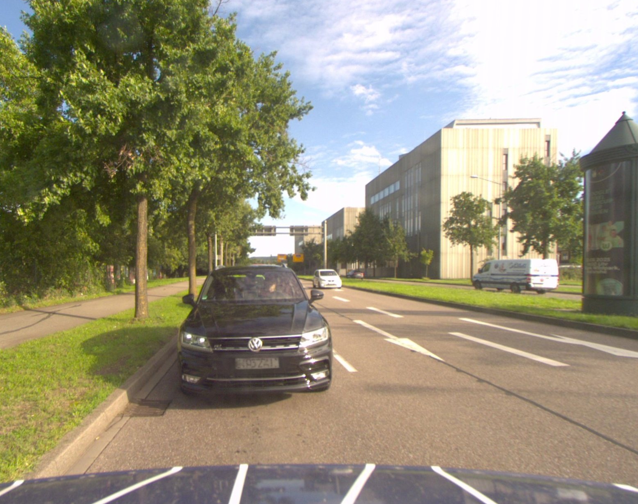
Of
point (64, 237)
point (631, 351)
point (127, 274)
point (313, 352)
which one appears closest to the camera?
point (313, 352)

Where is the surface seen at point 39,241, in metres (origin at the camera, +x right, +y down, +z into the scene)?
(-10.85, -0.45, 12.67)

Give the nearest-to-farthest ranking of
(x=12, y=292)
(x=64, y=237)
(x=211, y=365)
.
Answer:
(x=211, y=365) < (x=12, y=292) < (x=64, y=237)

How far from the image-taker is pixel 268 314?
15.8ft

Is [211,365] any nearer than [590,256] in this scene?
Yes

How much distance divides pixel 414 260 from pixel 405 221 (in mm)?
8355

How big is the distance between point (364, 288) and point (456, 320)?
1404 cm

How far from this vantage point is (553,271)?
83.6 feet

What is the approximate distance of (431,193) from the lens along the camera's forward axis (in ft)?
222

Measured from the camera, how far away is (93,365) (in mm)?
5478

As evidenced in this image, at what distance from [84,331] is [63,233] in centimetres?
798

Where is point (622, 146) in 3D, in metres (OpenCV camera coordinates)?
(7.42, -2.61, 11.52)

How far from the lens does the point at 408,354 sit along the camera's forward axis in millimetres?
7365

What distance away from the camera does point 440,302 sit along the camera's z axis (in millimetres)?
16214

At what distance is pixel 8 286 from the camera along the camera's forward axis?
10.7 m

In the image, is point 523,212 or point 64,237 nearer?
point 64,237

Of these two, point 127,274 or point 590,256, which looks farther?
point 127,274

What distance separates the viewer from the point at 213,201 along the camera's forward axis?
21.4 metres

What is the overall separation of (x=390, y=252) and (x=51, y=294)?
55.4 m

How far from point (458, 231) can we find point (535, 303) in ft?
87.4

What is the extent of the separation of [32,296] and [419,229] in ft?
216

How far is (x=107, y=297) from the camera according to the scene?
17.8 meters

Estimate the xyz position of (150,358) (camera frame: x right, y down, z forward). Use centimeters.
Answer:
(-300, 188, 606)
